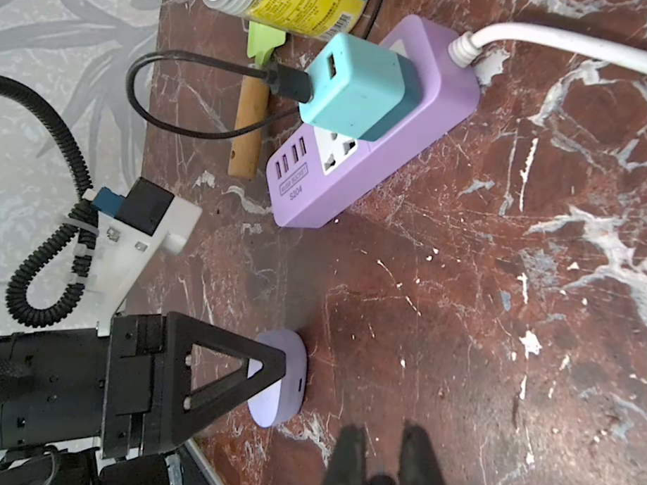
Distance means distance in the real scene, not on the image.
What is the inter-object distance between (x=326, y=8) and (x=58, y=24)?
1.663ft

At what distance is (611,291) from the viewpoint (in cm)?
18.1

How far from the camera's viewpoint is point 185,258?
0.54 m

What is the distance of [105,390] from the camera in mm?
268

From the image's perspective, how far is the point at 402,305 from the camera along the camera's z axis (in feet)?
0.91

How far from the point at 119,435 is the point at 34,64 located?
54.8cm

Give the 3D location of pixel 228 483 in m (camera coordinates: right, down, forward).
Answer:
(-0.077, 0.188, 0.449)

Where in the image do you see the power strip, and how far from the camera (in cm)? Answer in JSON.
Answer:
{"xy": [377, 173], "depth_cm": 27.6}

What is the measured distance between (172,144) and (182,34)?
0.12m

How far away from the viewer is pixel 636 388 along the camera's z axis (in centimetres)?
17.6

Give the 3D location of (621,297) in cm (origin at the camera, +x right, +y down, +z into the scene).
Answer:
(11.7, 2.0, 17.8)

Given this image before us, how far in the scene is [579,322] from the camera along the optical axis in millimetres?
192

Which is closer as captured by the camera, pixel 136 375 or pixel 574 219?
pixel 574 219

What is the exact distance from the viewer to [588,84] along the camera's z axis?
0.602 ft

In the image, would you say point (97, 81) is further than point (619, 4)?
Yes

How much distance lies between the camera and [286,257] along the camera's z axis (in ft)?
1.23

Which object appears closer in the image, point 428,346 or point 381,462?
point 428,346

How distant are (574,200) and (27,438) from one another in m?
0.29
